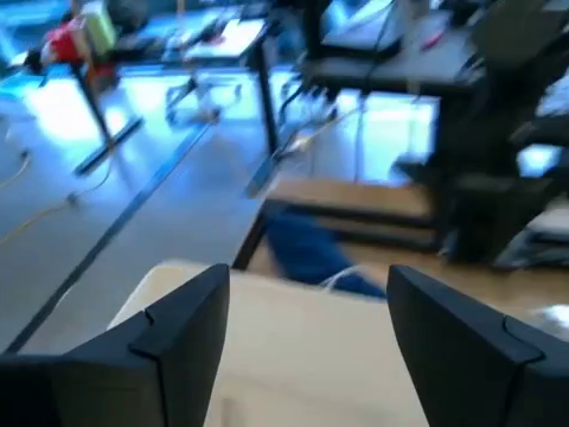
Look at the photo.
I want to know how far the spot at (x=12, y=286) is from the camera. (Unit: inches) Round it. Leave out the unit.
73
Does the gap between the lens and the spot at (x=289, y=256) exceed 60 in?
No
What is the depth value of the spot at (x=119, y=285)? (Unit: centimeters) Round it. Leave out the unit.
179
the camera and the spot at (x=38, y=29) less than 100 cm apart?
No
